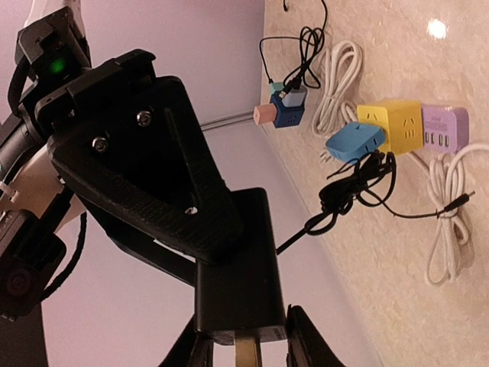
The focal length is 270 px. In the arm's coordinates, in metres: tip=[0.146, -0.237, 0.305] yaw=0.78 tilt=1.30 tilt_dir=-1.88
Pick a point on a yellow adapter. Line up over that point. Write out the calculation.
Yellow adapter: at (399, 118)
Going straight down, the gripper lands: right of the image
Gap right in the image ≈ -0.137 m
Gap up in the image ≈ -0.062 m
Image right, in the arm's axes = (cos(yaw), sin(yaw)) = (cos(0.78), sin(0.78)) = (0.711, 0.703)
Image up, in the arm's axes = (-sin(yaw), cos(yaw)) = (-0.703, 0.711)
Move = gap right × image right + gap up × image up = -0.137 × (0.711, 0.703) + (-0.062) × (-0.703, 0.711) = (-0.054, -0.140) m
New position = tip + move = (0.146, -0.237) + (-0.054, -0.140) = (0.092, -0.377) m
Distance to move = √((-0.054)² + (-0.140)²) = 0.150 m
Lined up already (within 0.02 m)? 0.150 ≥ 0.02, so no
